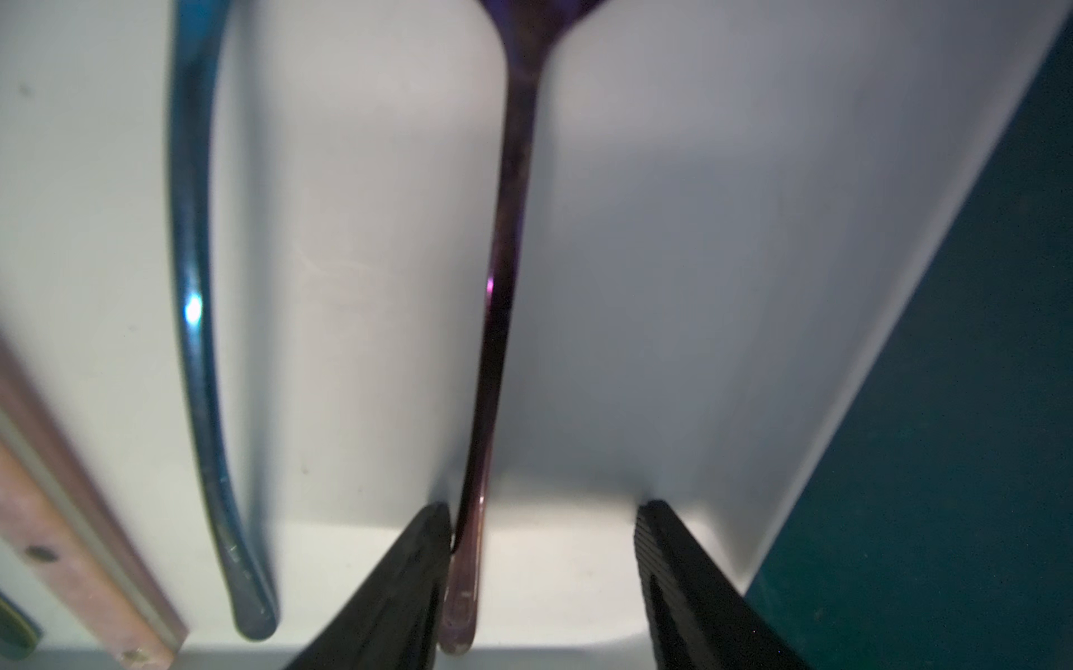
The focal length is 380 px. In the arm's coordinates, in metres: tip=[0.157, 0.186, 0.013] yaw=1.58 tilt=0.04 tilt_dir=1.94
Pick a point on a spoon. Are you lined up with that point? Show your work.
Spoon: pixel (531, 22)
Spot straight below the gripper: (553, 530)
Gap right in the image ~ -0.006 m
Gap up in the image ~ 0.100 m
Image right, in the arm's axes = (cos(yaw), sin(yaw)) = (cos(1.58), sin(1.58)) = (-0.009, 1.000)
Image up, in the arm's axes = (-sin(yaw), cos(yaw)) = (-1.000, -0.009)
Move = gap right * image right + gap up * image up = -0.006 * (-0.009, 1.000) + 0.100 * (-1.000, -0.009) = (-0.100, -0.007) m
Target = tip + move = (0.157, 0.186) + (-0.100, -0.007) = (0.057, 0.179) m
Distance to move = sqrt((-0.100)**2 + (-0.007)**2) = 0.100 m
Lined up (within 0.02 m)? 0.100 >= 0.02, so no
